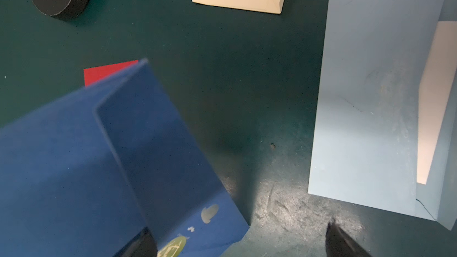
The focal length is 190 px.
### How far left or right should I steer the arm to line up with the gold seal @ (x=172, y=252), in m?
0.043 m to the left

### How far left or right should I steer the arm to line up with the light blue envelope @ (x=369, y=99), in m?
0.124 m to the right

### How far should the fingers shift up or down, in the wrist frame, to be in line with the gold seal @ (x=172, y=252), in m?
0.031 m down

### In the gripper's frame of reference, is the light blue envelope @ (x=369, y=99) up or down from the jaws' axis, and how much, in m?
0.035 m up

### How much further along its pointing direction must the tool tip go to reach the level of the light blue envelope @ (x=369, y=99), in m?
0.109 m

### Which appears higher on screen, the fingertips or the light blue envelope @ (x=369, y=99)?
the light blue envelope @ (x=369, y=99)

